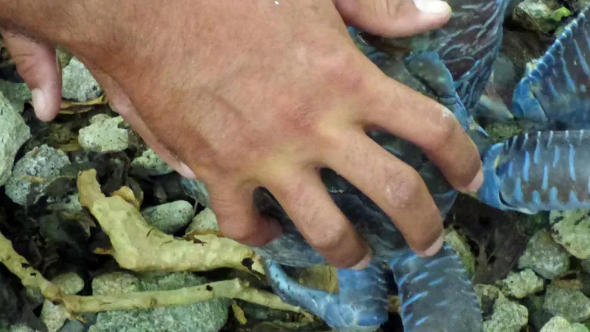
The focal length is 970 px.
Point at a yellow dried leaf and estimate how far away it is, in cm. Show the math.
Pixel: (155, 241)
Edge pixels: (81, 202), (261, 273)
Apparent size = sqrt((261 - 81)^2 + (273 - 202)^2) = 193 px
Real size: about 9.4 cm
Depth = focal length * real size / apparent size = 970 * 9.4 / 193 = 47.2 cm
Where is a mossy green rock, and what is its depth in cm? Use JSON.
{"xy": [155, 326], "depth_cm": 46.9}
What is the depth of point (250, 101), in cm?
34.0
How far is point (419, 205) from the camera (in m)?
0.35
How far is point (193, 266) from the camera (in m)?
0.47
